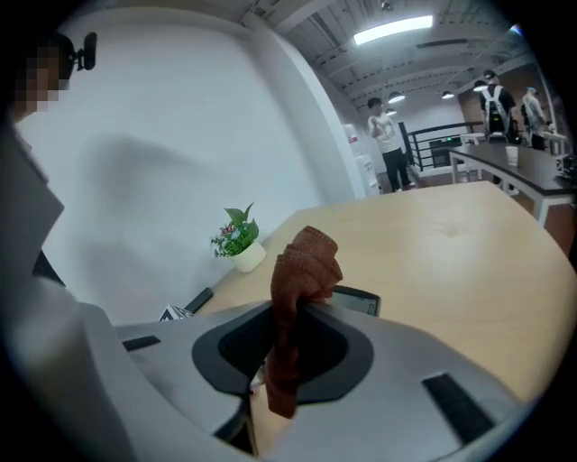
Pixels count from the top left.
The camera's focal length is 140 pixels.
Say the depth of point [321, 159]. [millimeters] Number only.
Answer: 1107
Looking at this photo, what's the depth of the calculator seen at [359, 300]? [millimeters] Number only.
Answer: 177
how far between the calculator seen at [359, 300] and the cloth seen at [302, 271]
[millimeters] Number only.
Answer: 149
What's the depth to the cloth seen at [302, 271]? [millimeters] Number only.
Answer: 95
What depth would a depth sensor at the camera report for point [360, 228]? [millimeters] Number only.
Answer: 403
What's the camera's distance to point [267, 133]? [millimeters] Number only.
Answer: 781
